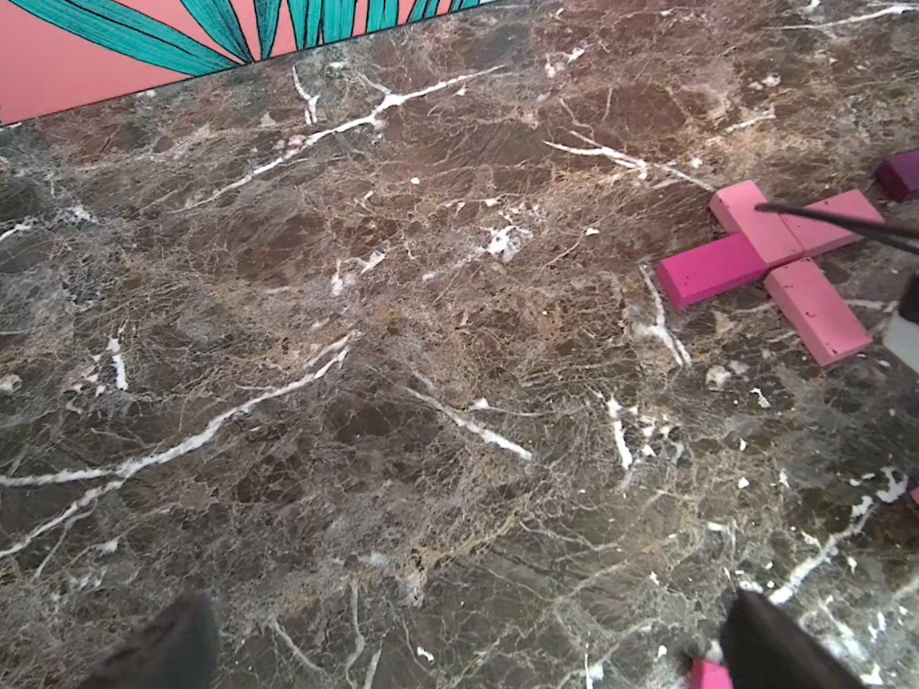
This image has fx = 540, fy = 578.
- How far is the pink cross @ (768, 258) in front of your fingers, counting only the direction they point (centimetres)? No need to be exact.
- 26 cm
- Is the pink cross @ (768, 258) positioned to the left or right of the gripper in this frame?
- right
